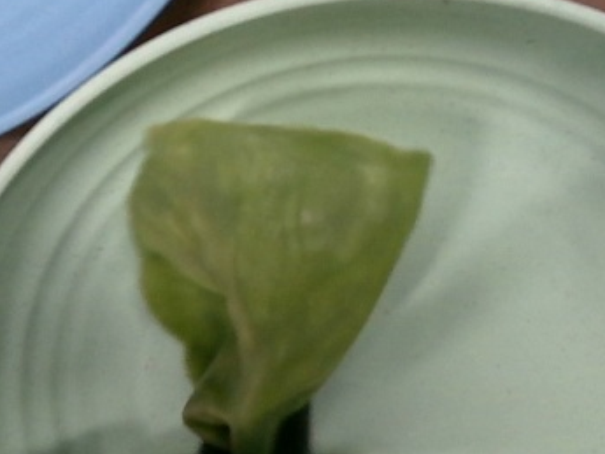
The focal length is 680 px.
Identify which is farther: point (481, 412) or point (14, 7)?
point (481, 412)

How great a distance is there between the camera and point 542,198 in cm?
13.9

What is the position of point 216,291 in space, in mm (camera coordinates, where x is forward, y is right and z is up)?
(134, -17, -13)

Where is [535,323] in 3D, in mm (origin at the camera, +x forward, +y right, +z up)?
(149, 51, -21)

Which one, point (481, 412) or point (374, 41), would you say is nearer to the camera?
point (374, 41)

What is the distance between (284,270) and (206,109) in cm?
3.5

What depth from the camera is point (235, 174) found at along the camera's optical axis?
12.6 cm

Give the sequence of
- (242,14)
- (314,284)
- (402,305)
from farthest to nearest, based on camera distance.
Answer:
(402,305) > (314,284) > (242,14)

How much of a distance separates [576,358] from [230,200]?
8.4 cm

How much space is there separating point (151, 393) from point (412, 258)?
0.217ft

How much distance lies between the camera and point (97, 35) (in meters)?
0.127

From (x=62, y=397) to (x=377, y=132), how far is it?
0.089 metres

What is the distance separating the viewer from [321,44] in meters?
0.123

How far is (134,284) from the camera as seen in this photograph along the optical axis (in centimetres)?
14.8

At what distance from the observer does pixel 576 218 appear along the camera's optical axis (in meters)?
0.140

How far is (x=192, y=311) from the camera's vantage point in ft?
0.464

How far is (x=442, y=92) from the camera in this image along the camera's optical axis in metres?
0.132

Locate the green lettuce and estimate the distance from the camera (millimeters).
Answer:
(267, 251), 127 millimeters
